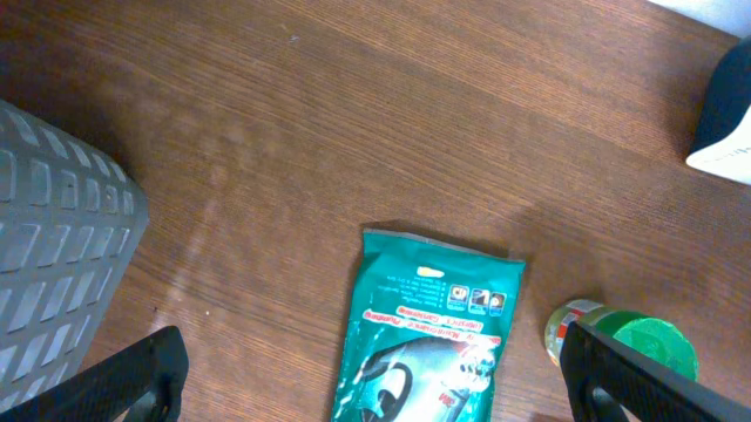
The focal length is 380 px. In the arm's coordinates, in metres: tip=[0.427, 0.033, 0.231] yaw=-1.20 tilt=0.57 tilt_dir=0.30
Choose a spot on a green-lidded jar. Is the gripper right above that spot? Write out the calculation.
Green-lidded jar: pixel (642, 332)
Going straight down, the gripper lands at: (361, 281)
Error right in the image ≈ 0.191 m
Error up in the image ≈ -0.028 m
Image right, in the arm's axes = (cos(yaw), sin(yaw)) = (cos(-1.20), sin(-1.20)) = (0.362, -0.932)
Image up, in the arm's axes = (-sin(yaw), cos(yaw)) = (0.932, 0.362)
Move = error right × image right + error up × image up = 0.191 × (0.362, -0.932) + (-0.028) × (0.932, 0.362) = (0.043, -0.188) m
Goal = tip + move = (0.427, 0.033) + (0.043, -0.188) = (0.470, -0.155) m
Length of the move = √(0.043² + (-0.188)²) = 0.193 m
Lined up (within 0.02 m)? 0.193 ≥ 0.02, so no
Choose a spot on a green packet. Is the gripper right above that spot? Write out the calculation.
Green packet: pixel (437, 288)
Going straight down, the gripper lands at: (361, 281)
Error right in the image ≈ 0.062 m
Error up in the image ≈ -0.005 m
Image right, in the arm's axes = (cos(yaw), sin(yaw)) = (cos(-1.20), sin(-1.20)) = (0.362, -0.932)
Image up, in the arm's axes = (-sin(yaw), cos(yaw)) = (0.932, 0.362)
Move = error right × image right + error up × image up = 0.062 × (0.362, -0.932) + (-0.005) × (0.932, 0.362) = (0.018, -0.060) m
Goal = tip + move = (0.427, 0.033) + (0.018, -0.060) = (0.445, -0.027) m
Length of the move = √(0.018² + (-0.060)²) = 0.063 m
Lined up (within 0.02 m)? 0.063 ≥ 0.02, so no
